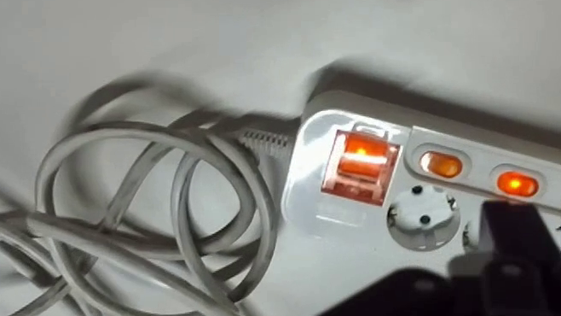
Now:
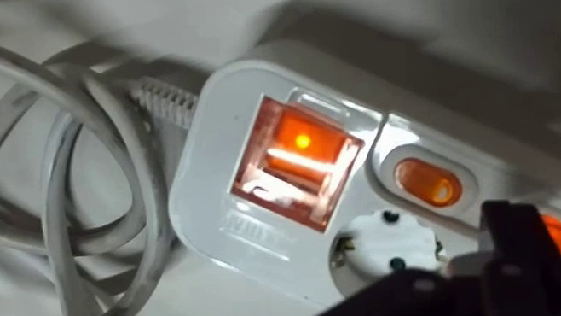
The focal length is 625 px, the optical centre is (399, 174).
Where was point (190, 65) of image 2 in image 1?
[267, 115]
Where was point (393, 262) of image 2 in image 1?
[422, 219]
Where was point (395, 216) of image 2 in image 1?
[419, 189]
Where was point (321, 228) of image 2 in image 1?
[380, 203]
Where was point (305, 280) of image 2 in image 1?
[373, 238]
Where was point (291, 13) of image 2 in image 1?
[330, 72]
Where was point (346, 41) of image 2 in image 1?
[369, 84]
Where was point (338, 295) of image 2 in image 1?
[394, 244]
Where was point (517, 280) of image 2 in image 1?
on the gripper
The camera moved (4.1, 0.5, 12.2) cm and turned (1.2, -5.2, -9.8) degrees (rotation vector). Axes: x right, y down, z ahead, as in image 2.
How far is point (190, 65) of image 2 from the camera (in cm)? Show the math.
Same point in image 1: (267, 115)
Lens distortion: small
Without the rotation = (267, 115) rotated by (-1.2, 5.2, 9.8) degrees = (336, 112)
Shift in x = 336 - 190 = 146 px
Pixels from centre = 336 - 399 = -63 px
Depth = (focal length · move right - pixels from centre · move ahead) / shift = (625 · 4.1 - (-63) · 12.2) / 146 = (2562.5 - (-768.6)) / 146 = 3331.1 / 146 = 22.8 cm
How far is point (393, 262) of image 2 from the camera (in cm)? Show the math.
Same point in image 1: (422, 219)
Lens distortion: small
Without the rotation = (422, 219) rotated by (-1.2, 5.2, 9.8) degrees = (470, 241)
Shift in x = 470 - 393 = 77 px
Pixels from centre = 470 - 399 = 71 px
Depth = (focal length · move right - pixels from centre · move ahead) / shift = (625 · 4.1 - 71 · 12.2) / 77 = (2562.5 - 866.2) / 77 = 1696.3 / 77 = 22.0 cm
